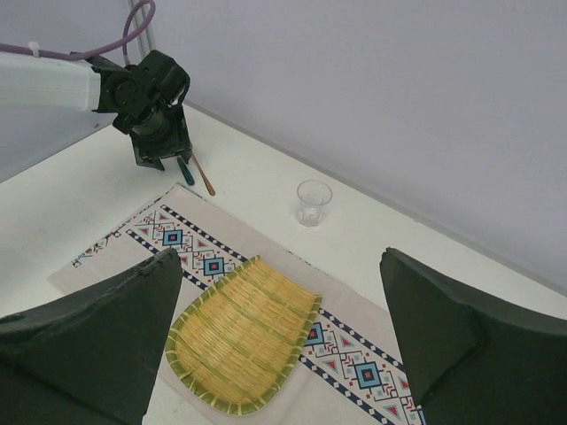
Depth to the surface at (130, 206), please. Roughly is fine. roughly 64 centimeters
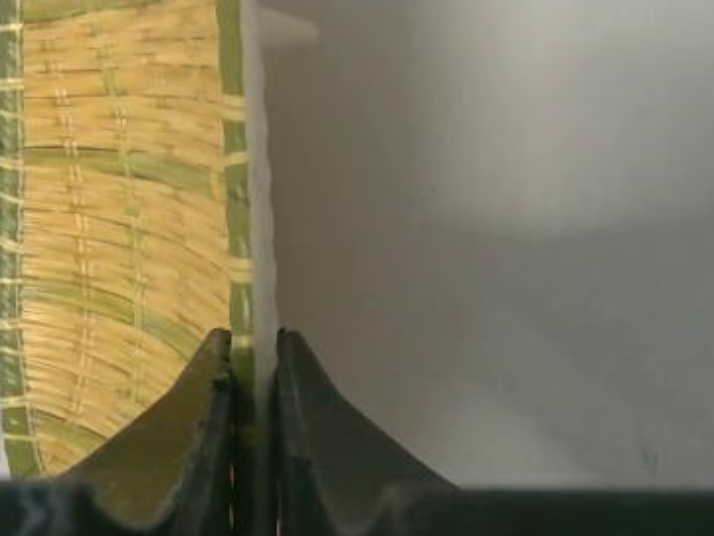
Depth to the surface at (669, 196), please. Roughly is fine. roughly 12 centimeters
